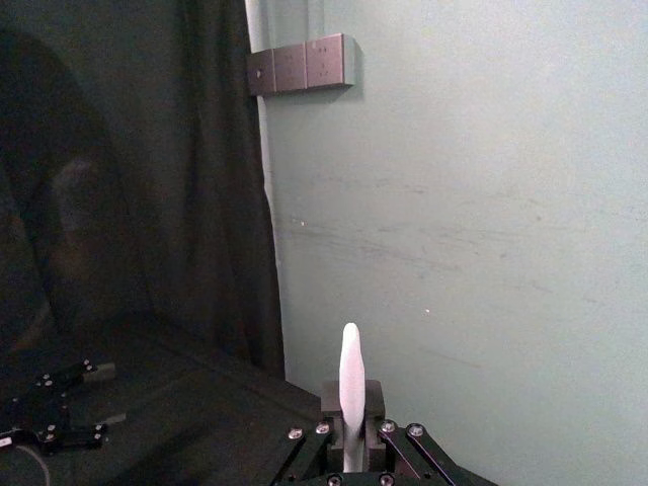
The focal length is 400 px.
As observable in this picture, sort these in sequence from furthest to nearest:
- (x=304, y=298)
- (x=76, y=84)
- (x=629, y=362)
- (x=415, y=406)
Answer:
(x=304, y=298) > (x=415, y=406) > (x=76, y=84) > (x=629, y=362)

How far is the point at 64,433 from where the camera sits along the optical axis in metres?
0.40

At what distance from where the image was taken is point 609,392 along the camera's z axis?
0.63 metres

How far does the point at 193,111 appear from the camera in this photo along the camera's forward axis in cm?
87.0

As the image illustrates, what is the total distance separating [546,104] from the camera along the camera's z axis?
587mm

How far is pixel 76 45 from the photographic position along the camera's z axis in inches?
28.62

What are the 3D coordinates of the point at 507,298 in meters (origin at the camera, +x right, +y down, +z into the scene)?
(0.321, 0.095, 0.692)

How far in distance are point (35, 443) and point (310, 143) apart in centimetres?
68.7

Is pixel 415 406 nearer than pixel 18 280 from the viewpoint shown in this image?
No

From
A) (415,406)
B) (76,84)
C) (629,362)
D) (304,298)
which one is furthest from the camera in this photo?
(304,298)

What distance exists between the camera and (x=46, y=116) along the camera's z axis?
72.3 cm

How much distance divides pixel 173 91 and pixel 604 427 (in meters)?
1.02

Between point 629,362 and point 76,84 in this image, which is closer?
point 629,362

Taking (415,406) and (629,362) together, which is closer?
(629,362)

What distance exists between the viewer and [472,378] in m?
0.77

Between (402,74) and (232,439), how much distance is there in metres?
0.65

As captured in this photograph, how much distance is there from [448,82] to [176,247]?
26.42 inches

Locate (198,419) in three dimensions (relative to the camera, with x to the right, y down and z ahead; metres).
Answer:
(-0.178, 0.252, 0.566)

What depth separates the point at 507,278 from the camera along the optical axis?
684mm

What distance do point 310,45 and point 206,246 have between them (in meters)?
0.50

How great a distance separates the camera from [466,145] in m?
0.67

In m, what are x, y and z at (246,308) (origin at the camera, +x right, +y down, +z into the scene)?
(-0.197, 0.166, 1.023)

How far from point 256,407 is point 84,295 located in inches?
19.93
